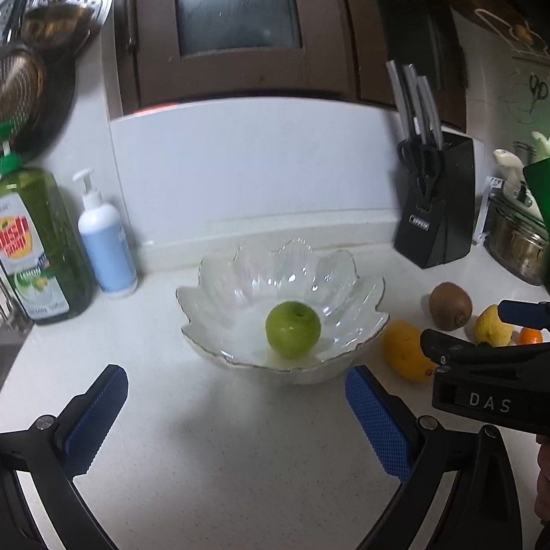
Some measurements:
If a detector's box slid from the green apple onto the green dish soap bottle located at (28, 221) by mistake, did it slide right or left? Left.
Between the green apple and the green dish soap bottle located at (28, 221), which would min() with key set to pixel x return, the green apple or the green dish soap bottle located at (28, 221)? The green dish soap bottle.
